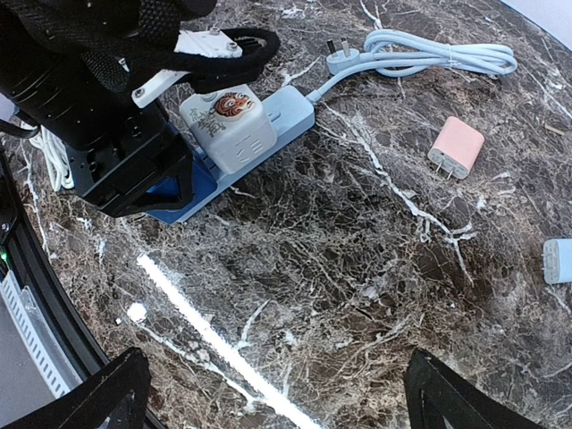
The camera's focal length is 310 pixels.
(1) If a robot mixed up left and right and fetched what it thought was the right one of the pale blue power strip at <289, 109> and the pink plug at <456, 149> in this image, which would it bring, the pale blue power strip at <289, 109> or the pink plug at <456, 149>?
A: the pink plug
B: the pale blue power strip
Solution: B: the pale blue power strip
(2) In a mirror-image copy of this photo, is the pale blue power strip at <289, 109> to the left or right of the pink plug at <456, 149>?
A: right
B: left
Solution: A: right
